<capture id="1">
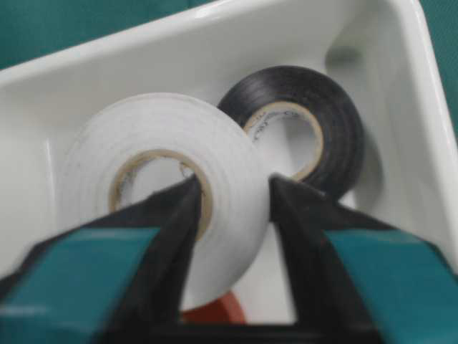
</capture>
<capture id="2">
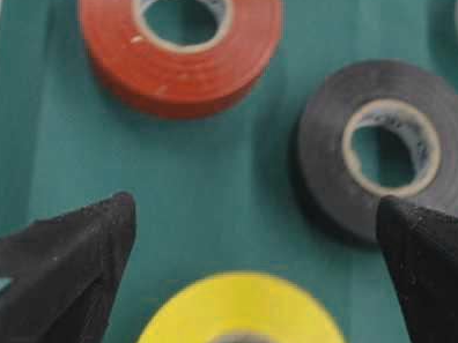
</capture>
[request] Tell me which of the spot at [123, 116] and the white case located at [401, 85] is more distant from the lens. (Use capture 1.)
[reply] That would be the white case located at [401, 85].
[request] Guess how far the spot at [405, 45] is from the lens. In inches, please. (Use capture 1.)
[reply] Around 7 in.
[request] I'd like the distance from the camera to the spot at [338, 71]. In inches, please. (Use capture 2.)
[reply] The spot at [338, 71] sits about 12 in away.
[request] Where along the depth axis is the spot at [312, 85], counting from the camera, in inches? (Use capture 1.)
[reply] It's roughly 8 in from the lens.
